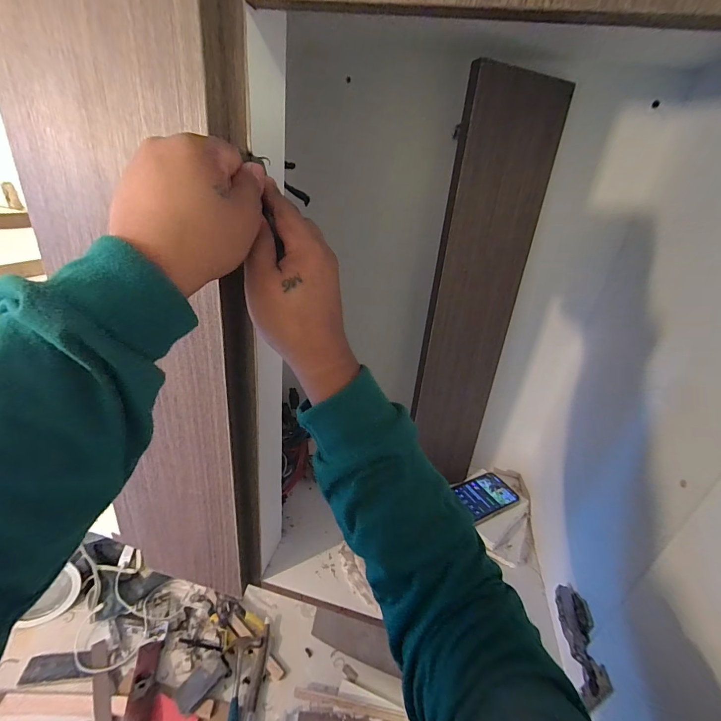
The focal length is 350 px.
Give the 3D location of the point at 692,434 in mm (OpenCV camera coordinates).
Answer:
(306, 68, 323)

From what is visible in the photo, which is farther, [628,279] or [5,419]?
[628,279]

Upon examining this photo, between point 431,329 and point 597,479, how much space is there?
0.31 metres

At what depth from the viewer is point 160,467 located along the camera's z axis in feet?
1.42

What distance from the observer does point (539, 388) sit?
2.228 feet

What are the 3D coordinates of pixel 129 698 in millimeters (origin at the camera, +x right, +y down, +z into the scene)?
(-533, 778, 806)

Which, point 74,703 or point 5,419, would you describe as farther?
point 74,703

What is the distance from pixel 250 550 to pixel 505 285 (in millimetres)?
556

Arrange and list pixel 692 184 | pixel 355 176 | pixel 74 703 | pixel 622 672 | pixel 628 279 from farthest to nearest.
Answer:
1. pixel 74 703
2. pixel 355 176
3. pixel 628 279
4. pixel 692 184
5. pixel 622 672

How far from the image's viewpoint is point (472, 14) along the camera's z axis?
0.21 metres

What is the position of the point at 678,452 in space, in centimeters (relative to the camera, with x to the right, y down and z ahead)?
(31.8, 9.3, 35.0)

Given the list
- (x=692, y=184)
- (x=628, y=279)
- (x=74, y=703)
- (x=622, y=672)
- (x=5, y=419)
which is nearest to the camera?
(x=5, y=419)

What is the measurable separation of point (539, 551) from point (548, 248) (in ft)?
1.67

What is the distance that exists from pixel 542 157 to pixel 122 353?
22.63 inches

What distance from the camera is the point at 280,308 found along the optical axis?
0.25 meters

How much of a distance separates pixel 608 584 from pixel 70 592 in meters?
1.31

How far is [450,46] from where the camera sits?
46.8 centimetres

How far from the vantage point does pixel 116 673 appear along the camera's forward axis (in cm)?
87.4

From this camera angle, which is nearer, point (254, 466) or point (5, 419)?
point (5, 419)

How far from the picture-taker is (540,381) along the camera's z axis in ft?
2.21

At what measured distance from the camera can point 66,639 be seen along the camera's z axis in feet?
3.08

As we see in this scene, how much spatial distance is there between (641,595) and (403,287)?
508 millimetres

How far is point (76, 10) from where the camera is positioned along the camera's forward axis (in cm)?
23.9
